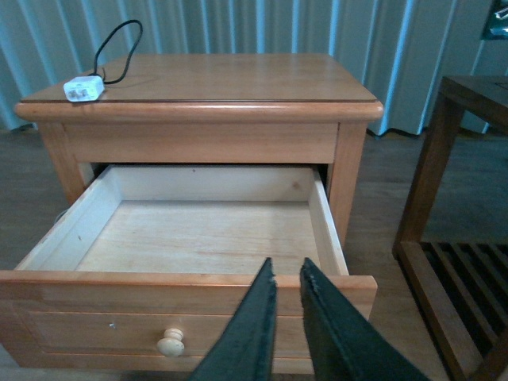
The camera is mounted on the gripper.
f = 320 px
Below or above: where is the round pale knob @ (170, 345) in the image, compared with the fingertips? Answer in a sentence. The round pale knob @ (170, 345) appears below the fingertips in the image.
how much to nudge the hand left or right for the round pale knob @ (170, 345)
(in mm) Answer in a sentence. I need to move sideways to line up with the round pale knob @ (170, 345), and the move is 86 millimeters left.
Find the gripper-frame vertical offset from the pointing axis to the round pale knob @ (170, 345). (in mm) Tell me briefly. It's 195 millimeters down.
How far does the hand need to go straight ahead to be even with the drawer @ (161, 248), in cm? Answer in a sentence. Looking down the gripper's axis, the fingertips are behind the drawer @ (161, 248) by 28.0 centimeters.
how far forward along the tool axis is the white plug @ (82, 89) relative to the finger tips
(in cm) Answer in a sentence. The approach depth from the fingertips to the white plug @ (82, 89) is about 32.7 centimeters.
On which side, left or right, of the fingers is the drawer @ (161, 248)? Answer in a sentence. To bring the tool in line with the drawer @ (161, 248), nudge it left.
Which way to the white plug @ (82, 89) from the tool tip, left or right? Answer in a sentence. In this image, the white plug @ (82, 89) sits on the gripper's left.
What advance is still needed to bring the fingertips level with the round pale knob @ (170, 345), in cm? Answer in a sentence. Projected onto the approach axis, the distance from the fingertips to the round pale knob @ (170, 345) comes to 10.4 centimeters.
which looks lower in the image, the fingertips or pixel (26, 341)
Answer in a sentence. In the image, pixel (26, 341) appears lower than the fingertips.
